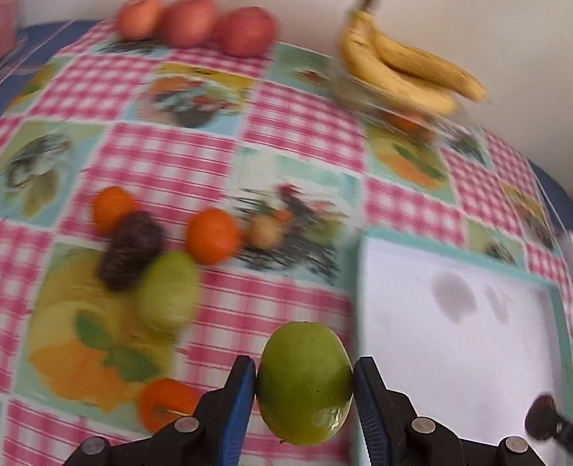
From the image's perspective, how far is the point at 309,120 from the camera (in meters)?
0.323

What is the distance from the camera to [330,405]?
9.7 cm

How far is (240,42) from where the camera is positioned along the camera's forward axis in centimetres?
34.3

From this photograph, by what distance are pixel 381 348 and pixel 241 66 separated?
353 millimetres

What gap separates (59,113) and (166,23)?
7.01 inches

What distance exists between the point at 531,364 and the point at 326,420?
306 mm

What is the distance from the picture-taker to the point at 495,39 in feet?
1.140

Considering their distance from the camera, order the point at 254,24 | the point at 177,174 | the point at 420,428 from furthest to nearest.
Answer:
the point at 254,24, the point at 177,174, the point at 420,428

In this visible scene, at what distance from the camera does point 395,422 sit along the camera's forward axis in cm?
6.8

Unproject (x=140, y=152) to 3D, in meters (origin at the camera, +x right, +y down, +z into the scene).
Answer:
(-0.126, -0.074, 0.254)

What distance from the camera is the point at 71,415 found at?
0.142 meters

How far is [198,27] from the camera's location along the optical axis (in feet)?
1.089

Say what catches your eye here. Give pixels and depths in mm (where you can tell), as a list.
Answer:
- clear bowl (399, 109)
- green pear-like fruit (304, 389): 98 mm
- tablecloth (170, 142): 266 mm

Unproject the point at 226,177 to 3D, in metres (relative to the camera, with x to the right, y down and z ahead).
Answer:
(-0.050, -0.047, 0.262)

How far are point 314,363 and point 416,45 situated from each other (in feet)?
1.578

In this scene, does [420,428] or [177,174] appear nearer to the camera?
[420,428]

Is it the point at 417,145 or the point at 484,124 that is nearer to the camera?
the point at 417,145

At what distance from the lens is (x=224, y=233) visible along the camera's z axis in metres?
0.204
